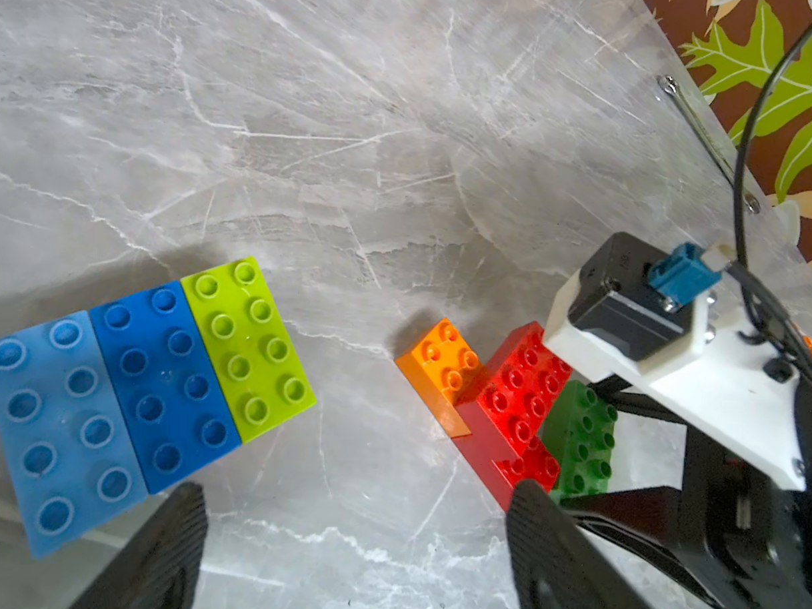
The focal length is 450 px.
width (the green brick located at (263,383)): 0.030 m
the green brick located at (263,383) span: 0.063 m
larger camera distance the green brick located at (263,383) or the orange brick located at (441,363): The orange brick
